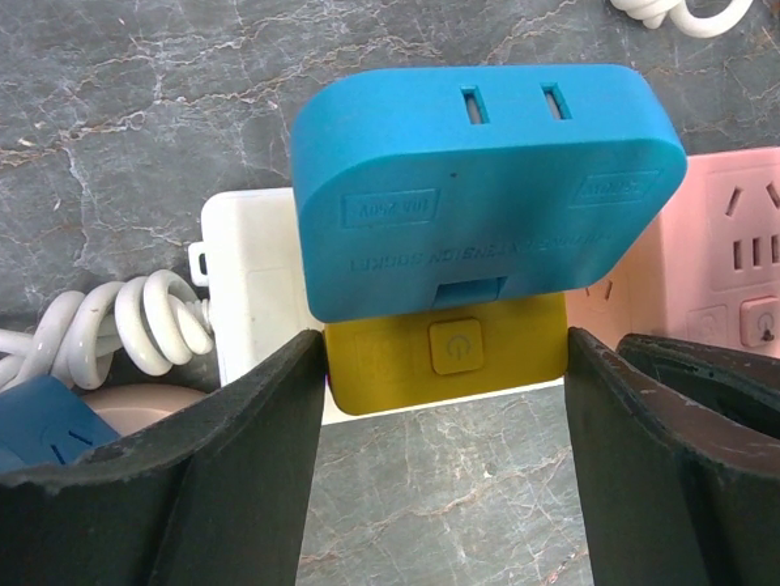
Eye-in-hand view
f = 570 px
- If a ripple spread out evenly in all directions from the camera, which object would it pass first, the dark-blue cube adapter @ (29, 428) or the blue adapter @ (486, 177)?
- the blue adapter
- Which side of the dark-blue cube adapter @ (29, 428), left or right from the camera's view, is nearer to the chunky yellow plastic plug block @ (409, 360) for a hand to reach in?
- right
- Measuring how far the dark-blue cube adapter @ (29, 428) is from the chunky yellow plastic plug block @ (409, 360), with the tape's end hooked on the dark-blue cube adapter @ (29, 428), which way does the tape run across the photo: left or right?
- right
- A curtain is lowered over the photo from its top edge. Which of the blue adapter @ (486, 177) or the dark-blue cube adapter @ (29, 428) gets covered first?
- the blue adapter
